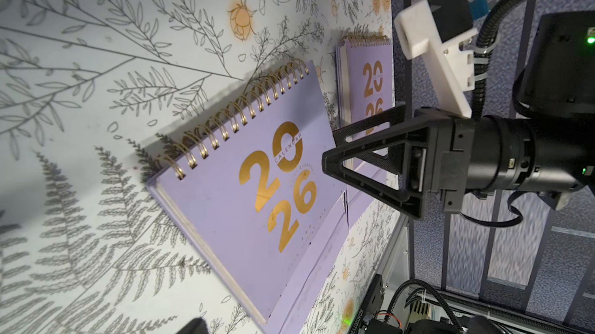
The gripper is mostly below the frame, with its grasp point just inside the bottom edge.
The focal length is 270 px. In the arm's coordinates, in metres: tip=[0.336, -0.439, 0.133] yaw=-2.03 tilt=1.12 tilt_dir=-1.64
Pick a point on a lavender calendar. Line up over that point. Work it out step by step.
Lavender calendar: at (256, 206)
Spot straight below the gripper: (158, 265)
Gap right in the image ≈ 0.058 m
Gap up in the image ≈ 0.021 m
Image right, in the arm's axes = (cos(yaw), sin(yaw)) = (cos(-2.03), sin(-2.03)) = (-0.443, -0.896)
Image up, in the arm's axes = (-sin(yaw), cos(yaw)) = (0.896, -0.443)
Move = gap right * image right + gap up * image up = 0.058 * (-0.443, -0.896) + 0.021 * (0.896, -0.443) = (-0.007, -0.061) m
Target = tip + move = (0.336, -0.439) + (-0.007, -0.061) = (0.329, -0.500) m
Length of the move = sqrt((-0.007)^2 + (-0.061)^2) = 0.061 m
Lined up already (within 0.02 m)? 0.061 >= 0.02, so no
